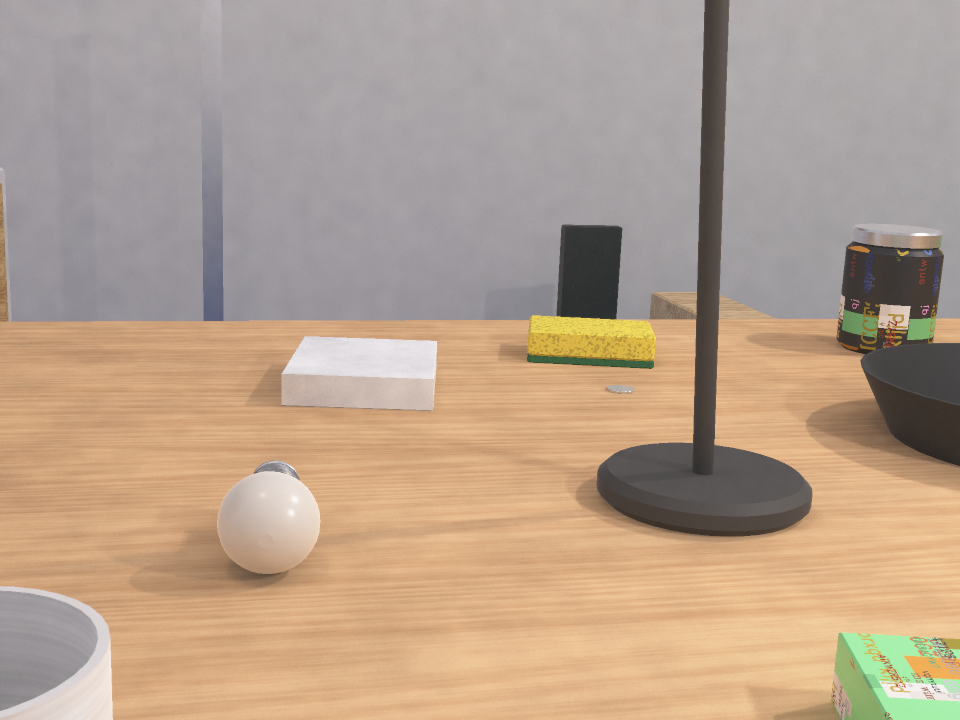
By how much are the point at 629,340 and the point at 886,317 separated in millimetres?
253

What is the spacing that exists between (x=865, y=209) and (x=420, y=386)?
3421mm

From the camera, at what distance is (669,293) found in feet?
8.469

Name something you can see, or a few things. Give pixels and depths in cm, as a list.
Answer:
- bulb [269, 520]: 53.2 cm
- jar [890, 287]: 106.9 cm

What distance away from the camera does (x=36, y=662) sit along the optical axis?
33.8 cm

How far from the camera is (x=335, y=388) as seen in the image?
2.752 ft

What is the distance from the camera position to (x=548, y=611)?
20.78 inches

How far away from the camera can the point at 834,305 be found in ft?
13.241

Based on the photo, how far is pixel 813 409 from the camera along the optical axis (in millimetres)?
893

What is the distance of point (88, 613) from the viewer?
32.3 centimetres

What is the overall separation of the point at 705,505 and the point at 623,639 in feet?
0.453

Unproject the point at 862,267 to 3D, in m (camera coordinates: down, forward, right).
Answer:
(-0.083, 1.082, 0.345)

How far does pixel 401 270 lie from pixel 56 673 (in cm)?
388.4

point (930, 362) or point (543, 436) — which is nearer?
point (543, 436)

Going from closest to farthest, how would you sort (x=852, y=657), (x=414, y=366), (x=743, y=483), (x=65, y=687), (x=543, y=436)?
(x=65, y=687) → (x=852, y=657) → (x=743, y=483) → (x=543, y=436) → (x=414, y=366)

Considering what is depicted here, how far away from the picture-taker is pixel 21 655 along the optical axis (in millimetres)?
339

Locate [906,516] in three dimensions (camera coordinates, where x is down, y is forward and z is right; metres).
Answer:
(0.087, 0.669, 0.238)

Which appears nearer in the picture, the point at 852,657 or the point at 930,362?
the point at 852,657
